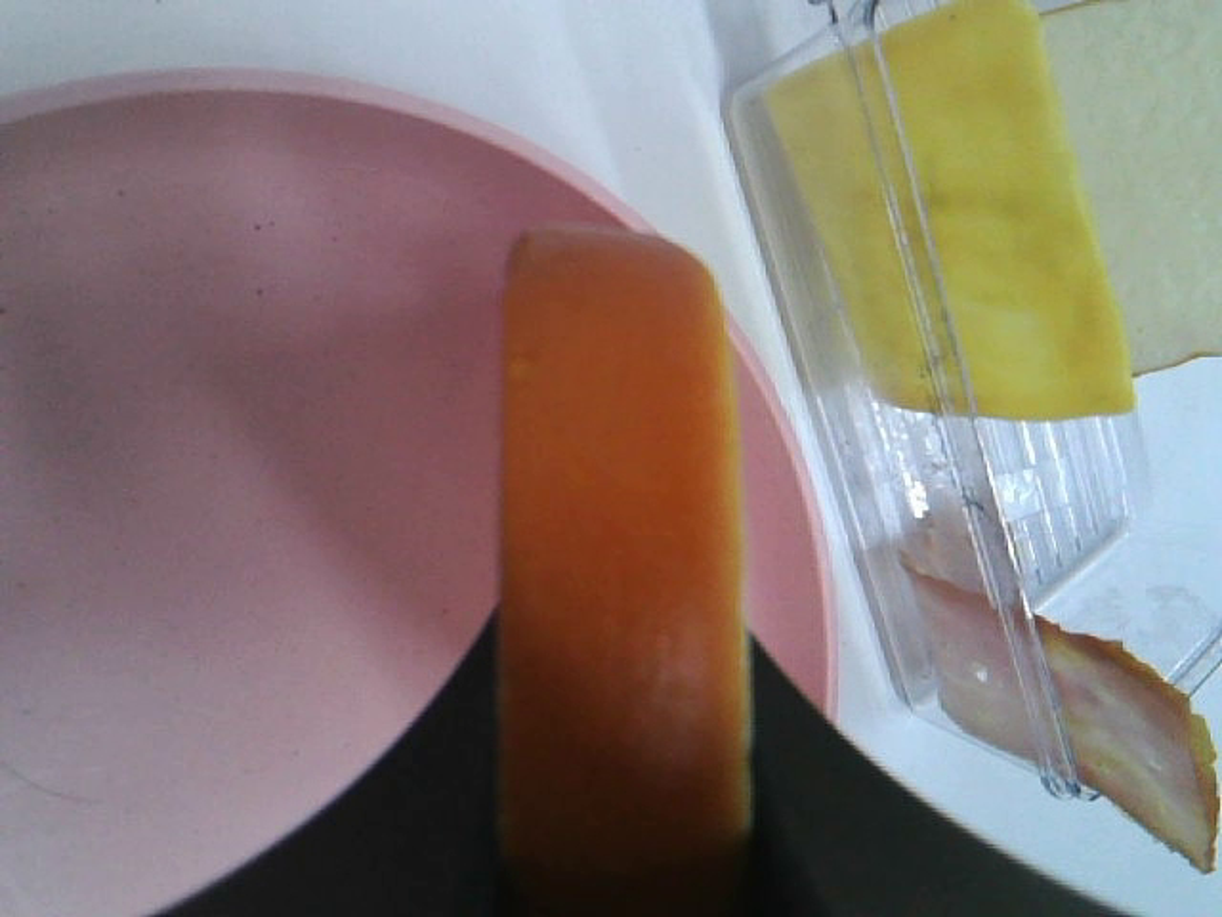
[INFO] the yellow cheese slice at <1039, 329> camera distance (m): 0.181
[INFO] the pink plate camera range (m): 0.161
